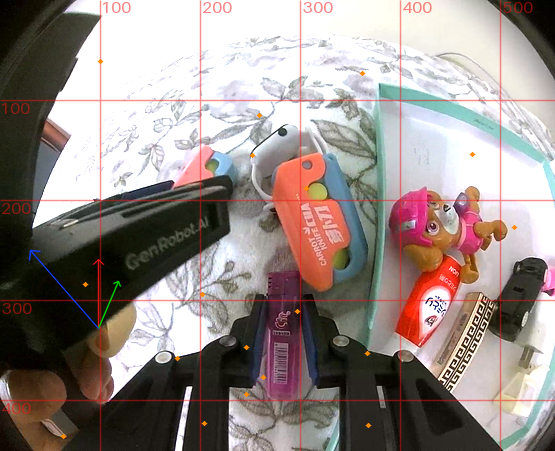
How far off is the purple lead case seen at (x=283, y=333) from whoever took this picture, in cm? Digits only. 10.9
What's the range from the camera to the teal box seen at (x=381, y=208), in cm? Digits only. 10.5
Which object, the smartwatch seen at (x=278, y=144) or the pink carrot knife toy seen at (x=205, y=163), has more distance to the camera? pink carrot knife toy
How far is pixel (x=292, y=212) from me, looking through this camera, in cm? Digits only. 10.6
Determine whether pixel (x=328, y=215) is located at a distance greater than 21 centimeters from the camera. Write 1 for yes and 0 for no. 0
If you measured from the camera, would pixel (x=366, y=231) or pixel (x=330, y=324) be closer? pixel (x=330, y=324)
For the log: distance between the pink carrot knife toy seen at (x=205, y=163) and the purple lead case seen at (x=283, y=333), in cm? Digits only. 12.8
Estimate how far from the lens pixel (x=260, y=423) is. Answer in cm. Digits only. 11.0
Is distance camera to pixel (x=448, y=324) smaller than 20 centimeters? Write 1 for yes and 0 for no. 1
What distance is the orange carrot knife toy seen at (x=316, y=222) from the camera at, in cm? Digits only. 10.6
